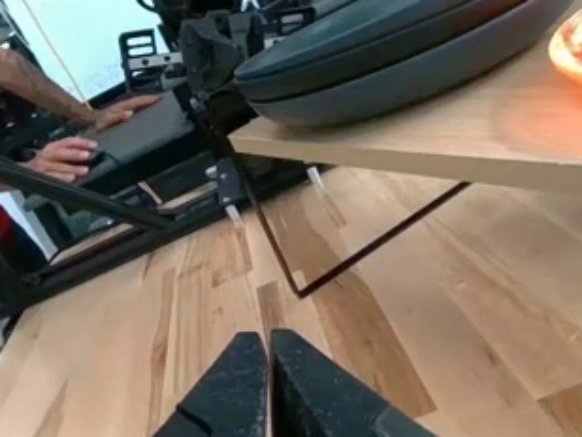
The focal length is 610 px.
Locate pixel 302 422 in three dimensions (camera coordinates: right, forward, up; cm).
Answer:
(0.1, 7.7, -2.6)

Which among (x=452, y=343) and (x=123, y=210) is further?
(x=123, y=210)

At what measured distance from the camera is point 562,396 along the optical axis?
1.029ft

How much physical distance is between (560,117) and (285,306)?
30.4cm

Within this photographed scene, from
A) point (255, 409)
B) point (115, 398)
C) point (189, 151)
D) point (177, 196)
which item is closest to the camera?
point (255, 409)

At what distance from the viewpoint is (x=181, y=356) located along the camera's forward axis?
0.49m

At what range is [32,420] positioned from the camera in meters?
0.49

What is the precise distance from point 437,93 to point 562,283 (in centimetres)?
15.5

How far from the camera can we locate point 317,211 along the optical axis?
0.65m

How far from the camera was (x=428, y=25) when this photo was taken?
0.28 metres

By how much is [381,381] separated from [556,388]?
95 millimetres

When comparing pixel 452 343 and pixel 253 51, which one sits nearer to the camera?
pixel 452 343

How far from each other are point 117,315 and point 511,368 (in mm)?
413

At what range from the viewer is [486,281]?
42.5cm

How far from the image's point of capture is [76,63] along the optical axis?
3373 mm

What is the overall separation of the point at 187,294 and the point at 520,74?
39.1 cm

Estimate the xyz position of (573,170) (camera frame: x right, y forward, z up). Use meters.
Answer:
(0.086, 0.202, 0.014)

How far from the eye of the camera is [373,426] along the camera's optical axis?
0.07m

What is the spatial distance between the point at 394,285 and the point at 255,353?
1.250 feet

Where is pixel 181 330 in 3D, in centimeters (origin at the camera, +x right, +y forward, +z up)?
(-9.8, 53.5, -10.1)

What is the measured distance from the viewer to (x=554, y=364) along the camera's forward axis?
33.5 centimetres

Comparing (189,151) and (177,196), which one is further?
(189,151)

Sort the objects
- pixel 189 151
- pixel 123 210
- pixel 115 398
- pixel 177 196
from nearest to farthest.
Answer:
pixel 115 398
pixel 123 210
pixel 177 196
pixel 189 151
